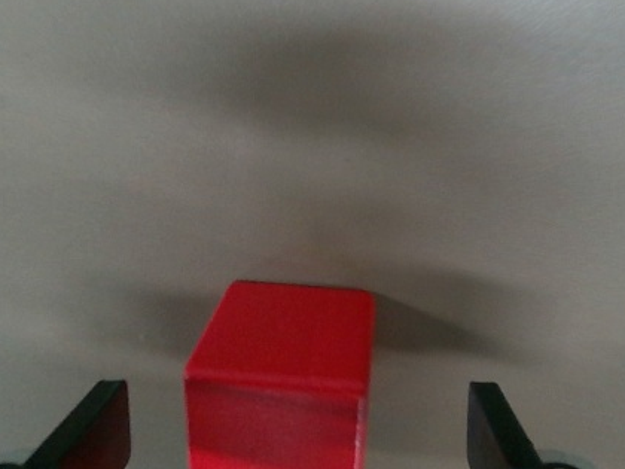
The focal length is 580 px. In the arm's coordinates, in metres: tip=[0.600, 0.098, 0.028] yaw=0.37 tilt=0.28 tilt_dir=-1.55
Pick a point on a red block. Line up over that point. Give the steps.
Red block: at (280, 419)
Where the gripper would land: (300, 395)
Error right in the image ≈ -0.005 m
Error up in the image ≈ -0.002 m
Image right, in the arm's axes = (cos(yaw), sin(yaw)) = (cos(0.37), sin(0.37)) = (0.932, 0.362)
Image up, in the arm's axes = (-sin(yaw), cos(yaw)) = (-0.362, 0.932)
Move = error right · image right + error up · image up = -0.005 · (0.932, 0.362) + (-0.002) · (-0.362, 0.932) = (-0.004, -0.004) m
New position = tip + move = (0.600, 0.098) + (-0.004, -0.004) = (0.596, 0.094) m
Length of the move = √((-0.004)² + (-0.004)²) = 0.006 m
Lined up to begin with (within 0.02 m)? 0.006 < 0.02, so yes
